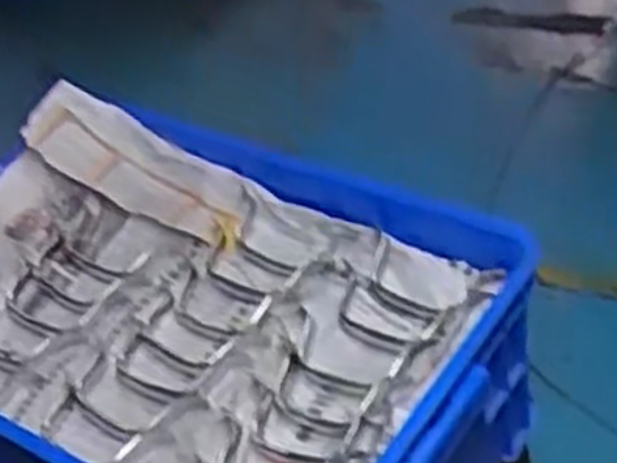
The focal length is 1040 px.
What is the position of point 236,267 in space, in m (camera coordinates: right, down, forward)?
(-0.064, 0.032, 0.927)

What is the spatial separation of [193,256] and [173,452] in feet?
0.685

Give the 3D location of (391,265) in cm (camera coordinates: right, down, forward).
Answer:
(7.0, 2.9, 87.2)

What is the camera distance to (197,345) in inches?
33.94

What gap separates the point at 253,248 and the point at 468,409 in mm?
268

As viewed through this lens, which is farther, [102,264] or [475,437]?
[102,264]

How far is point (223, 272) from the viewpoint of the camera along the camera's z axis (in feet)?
3.060

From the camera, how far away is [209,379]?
2.698 ft

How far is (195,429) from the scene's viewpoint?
794mm

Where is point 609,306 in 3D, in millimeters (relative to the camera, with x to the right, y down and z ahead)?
(480, 119, 1632)

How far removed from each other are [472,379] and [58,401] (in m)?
0.334

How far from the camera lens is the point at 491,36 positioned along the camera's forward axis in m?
2.285

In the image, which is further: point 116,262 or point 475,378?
point 116,262

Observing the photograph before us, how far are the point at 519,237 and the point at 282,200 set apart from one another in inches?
9.23

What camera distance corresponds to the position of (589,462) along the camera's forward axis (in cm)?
144.2

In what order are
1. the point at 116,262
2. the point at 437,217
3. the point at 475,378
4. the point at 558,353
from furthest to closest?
the point at 558,353 > the point at 116,262 > the point at 437,217 > the point at 475,378

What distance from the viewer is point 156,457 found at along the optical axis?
778mm

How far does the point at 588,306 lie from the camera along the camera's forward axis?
1636 mm

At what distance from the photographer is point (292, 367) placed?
815mm

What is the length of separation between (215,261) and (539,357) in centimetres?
74.8

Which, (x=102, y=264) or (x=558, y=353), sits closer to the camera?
(x=102, y=264)

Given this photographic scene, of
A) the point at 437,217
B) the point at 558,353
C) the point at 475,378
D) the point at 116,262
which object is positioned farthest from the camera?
the point at 558,353

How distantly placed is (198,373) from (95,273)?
162 mm
